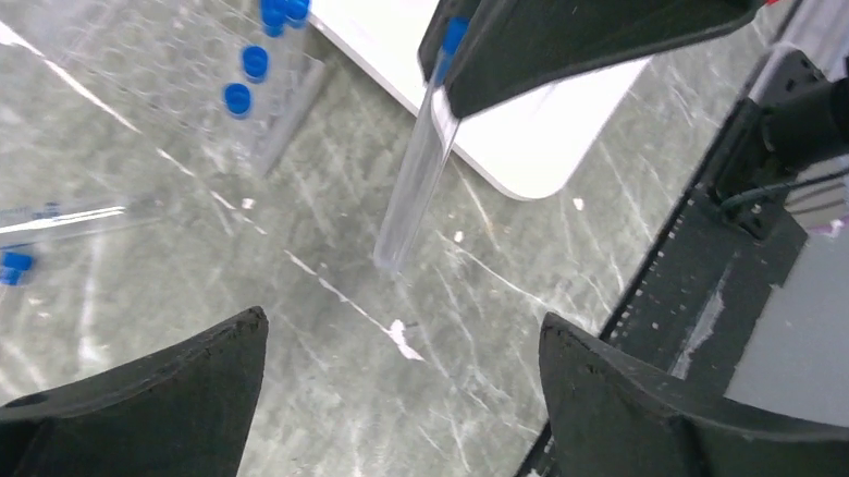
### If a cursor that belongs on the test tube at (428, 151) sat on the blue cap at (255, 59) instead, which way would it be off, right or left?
left

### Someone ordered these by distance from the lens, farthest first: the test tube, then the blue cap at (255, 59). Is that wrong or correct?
wrong

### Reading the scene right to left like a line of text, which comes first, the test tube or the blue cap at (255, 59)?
the test tube

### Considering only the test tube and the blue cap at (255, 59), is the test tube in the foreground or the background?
the foreground

